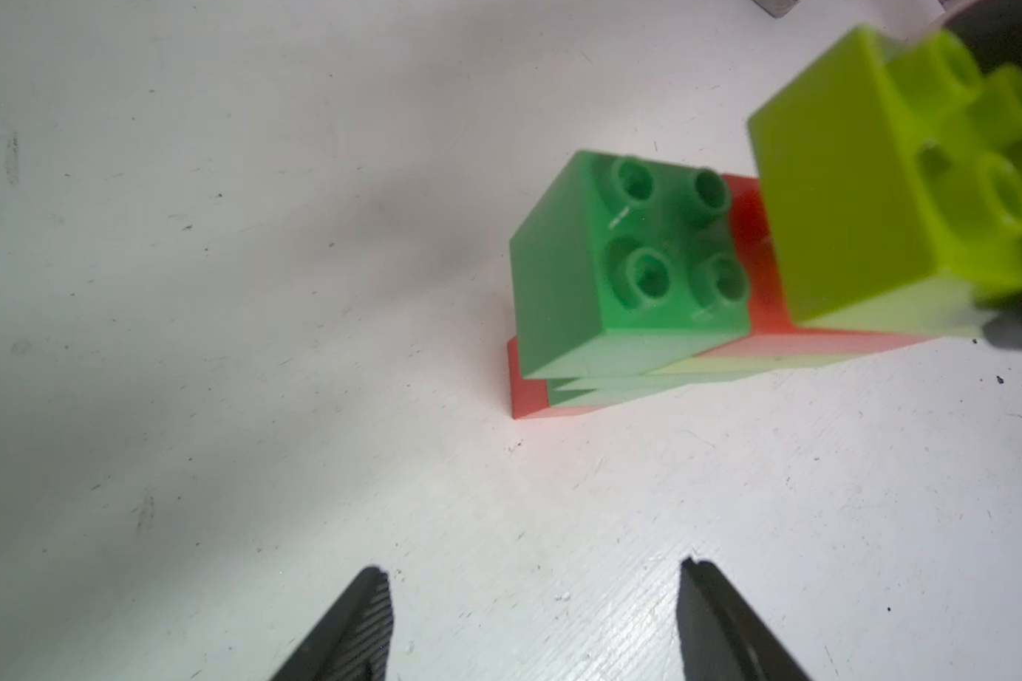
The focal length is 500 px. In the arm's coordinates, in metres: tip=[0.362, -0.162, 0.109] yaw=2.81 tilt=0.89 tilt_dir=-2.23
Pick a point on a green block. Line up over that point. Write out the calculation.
Green block: at (610, 270)
Going straight down, the gripper lands at: (442, 550)
Gap right in the picture ≈ -0.002 m
Gap up in the picture ≈ 0.048 m
Picture right, in the arm's axes = (cos(yaw), sin(yaw)) = (cos(2.81), sin(2.81)) = (-0.946, 0.326)
Picture up, in the arm's axes = (-sin(yaw), cos(yaw)) = (-0.326, -0.946)
Move = gap right * picture right + gap up * picture up = -0.002 * (-0.946, 0.326) + 0.048 * (-0.326, -0.946) = (-0.014, -0.046) m
New position = tip + move = (0.362, -0.162) + (-0.014, -0.046) = (0.348, -0.208) m
Distance to move = sqrt((-0.014)^2 + (-0.046)^2) = 0.048 m
Lined up to begin with (within 0.02 m)? 0.048 >= 0.02, so no
